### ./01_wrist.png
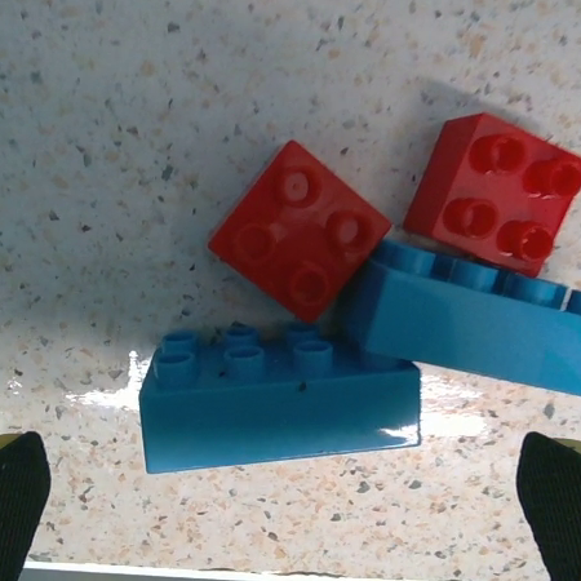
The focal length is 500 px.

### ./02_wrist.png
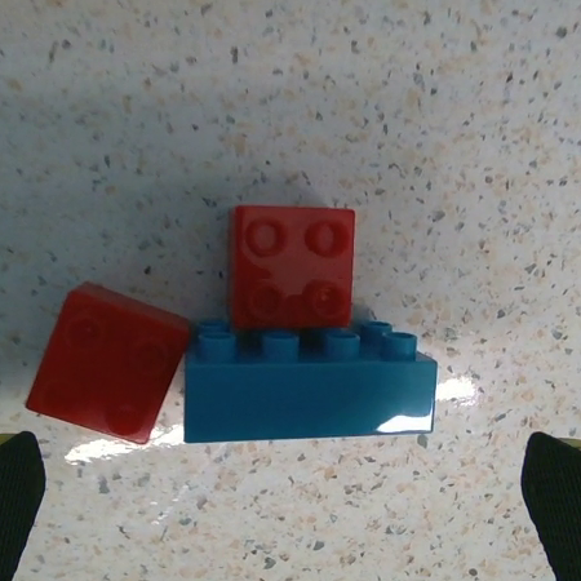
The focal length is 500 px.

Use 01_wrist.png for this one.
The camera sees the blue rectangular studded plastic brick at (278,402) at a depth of 4.4 inches.
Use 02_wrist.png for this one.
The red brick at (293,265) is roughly 1.3 inches across.
